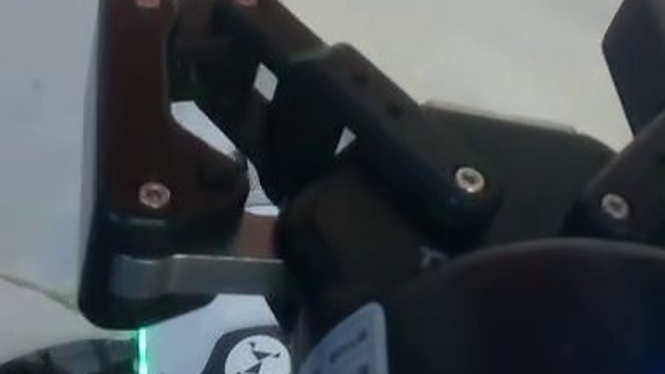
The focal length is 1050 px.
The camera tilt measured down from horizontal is 46 degrees.
